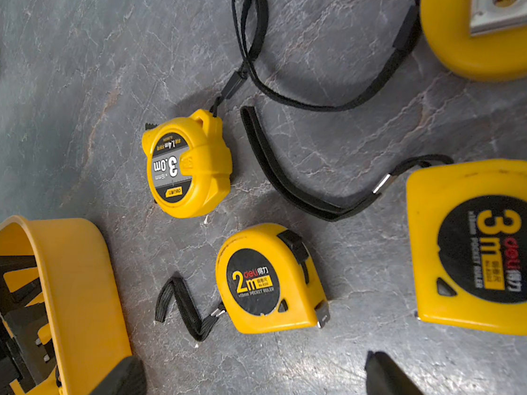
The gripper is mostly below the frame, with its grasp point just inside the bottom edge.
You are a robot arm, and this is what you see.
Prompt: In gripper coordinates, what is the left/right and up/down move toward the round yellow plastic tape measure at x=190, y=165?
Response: 3.7 centimetres left and 2.3 centimetres up

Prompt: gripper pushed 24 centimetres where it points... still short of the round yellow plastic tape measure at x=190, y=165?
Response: no

